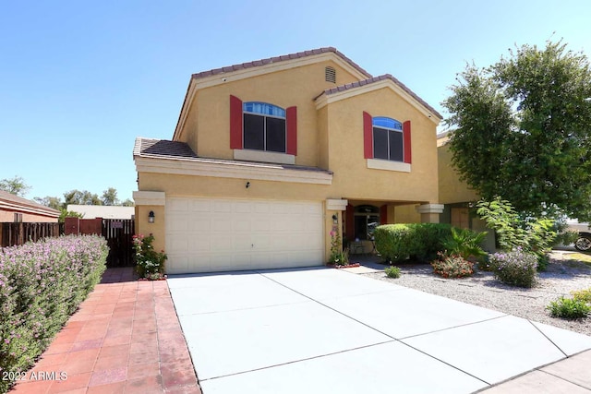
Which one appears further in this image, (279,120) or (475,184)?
(475,184)

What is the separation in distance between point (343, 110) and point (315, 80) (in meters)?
1.98

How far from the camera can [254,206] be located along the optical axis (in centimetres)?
1162

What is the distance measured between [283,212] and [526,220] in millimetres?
9789

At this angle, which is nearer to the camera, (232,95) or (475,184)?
(232,95)

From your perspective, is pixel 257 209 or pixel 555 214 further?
pixel 555 214

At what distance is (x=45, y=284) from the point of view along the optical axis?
4.21m

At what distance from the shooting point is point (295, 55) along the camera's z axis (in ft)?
44.2

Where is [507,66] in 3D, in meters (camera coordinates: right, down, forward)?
(10.05, -6.18, 15.48)

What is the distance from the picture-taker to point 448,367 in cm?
404

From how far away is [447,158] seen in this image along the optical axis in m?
20.1

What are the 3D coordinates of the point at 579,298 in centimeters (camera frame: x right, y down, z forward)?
(592, 212, 680)

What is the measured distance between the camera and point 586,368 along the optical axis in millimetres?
4043

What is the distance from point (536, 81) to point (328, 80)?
929cm

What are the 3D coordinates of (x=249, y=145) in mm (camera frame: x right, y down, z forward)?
(-1744, -1973, 12453)

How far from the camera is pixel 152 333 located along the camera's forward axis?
5184 millimetres

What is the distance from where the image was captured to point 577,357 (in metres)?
4.39

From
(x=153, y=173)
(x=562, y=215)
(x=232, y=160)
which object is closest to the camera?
(x=153, y=173)

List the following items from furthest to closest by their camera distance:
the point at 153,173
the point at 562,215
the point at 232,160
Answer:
1. the point at 562,215
2. the point at 232,160
3. the point at 153,173

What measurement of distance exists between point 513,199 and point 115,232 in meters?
16.9

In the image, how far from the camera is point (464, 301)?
7379 millimetres

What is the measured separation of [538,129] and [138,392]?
16.6m

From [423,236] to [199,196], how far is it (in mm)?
8835
